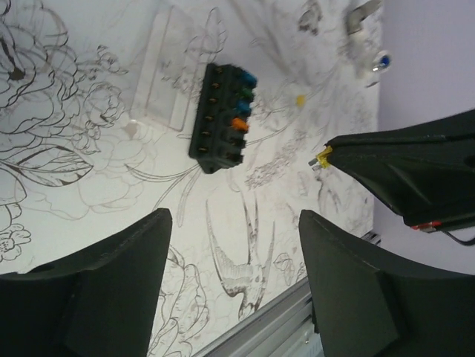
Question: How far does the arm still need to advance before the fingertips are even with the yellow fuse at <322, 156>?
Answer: 5.9 cm

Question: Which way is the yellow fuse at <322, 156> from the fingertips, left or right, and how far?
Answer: right: 6.5 cm

